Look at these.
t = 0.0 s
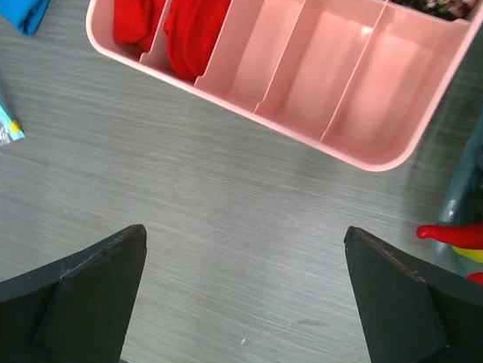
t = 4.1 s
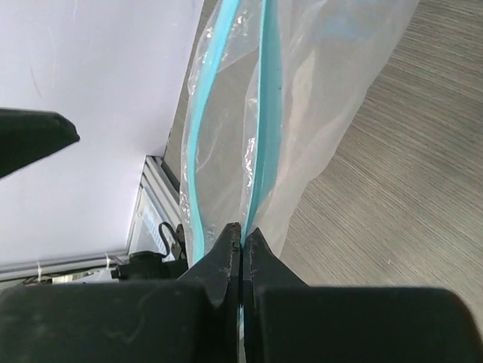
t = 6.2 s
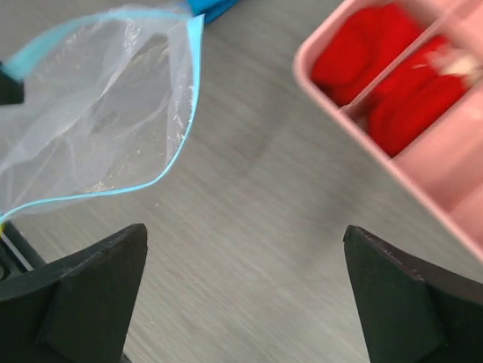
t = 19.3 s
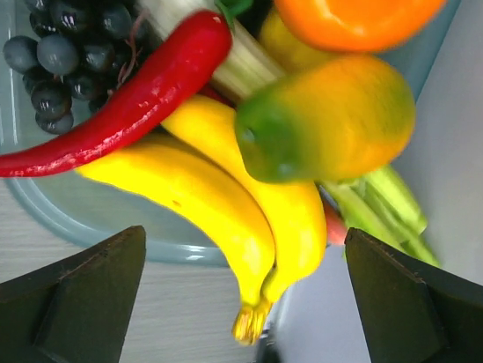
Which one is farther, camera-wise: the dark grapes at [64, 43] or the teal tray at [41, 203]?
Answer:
The teal tray.
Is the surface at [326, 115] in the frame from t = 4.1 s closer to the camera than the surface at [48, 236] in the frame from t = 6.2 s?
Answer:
Yep.
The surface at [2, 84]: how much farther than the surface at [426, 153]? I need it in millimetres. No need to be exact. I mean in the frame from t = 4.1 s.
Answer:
Around 278 mm.
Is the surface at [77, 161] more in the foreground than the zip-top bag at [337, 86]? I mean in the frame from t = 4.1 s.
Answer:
Nope.
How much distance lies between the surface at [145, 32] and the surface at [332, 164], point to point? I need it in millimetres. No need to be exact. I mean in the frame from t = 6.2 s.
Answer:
Around 216 mm.
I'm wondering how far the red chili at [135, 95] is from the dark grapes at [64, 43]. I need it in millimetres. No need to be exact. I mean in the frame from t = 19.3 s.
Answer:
Around 42 mm.
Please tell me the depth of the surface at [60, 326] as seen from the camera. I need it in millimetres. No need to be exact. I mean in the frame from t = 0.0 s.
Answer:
Around 83 mm.
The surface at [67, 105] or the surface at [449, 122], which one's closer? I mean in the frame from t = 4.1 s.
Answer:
The surface at [449, 122].
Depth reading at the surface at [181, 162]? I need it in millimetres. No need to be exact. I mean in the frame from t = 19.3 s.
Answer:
Around 209 mm.
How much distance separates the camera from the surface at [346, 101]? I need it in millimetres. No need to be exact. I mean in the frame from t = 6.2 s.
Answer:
Around 303 mm.
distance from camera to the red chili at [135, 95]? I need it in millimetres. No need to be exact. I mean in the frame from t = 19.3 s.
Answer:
Around 194 mm.
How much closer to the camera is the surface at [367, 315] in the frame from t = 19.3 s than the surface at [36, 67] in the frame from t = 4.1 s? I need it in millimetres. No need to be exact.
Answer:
446 mm.
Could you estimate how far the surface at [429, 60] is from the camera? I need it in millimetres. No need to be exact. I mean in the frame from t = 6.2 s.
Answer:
Around 276 mm.
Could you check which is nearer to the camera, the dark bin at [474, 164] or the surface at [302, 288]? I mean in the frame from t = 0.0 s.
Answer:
The dark bin at [474, 164].
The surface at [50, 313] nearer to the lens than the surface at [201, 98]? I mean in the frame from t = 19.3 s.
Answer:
Yep.
